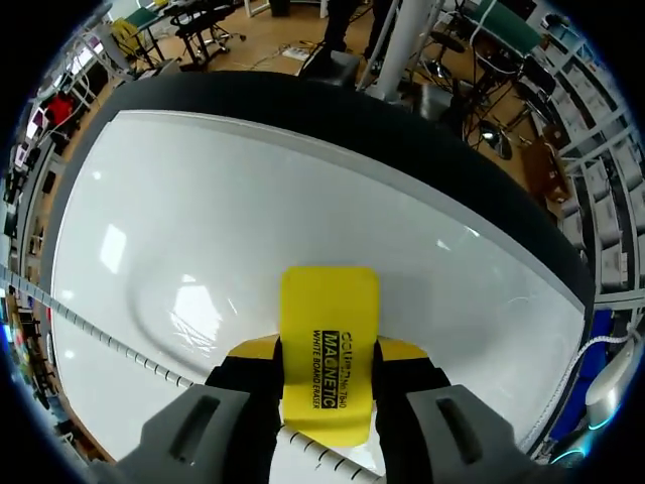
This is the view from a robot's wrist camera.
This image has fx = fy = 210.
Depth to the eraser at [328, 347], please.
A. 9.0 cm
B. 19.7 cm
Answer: A
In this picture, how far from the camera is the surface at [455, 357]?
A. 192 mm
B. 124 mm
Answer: B
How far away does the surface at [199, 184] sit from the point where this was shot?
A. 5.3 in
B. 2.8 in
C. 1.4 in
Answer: A
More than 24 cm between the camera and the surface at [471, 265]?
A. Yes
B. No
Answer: B
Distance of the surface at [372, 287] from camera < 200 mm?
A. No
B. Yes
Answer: B
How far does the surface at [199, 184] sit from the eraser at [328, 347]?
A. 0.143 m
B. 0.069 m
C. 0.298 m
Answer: A
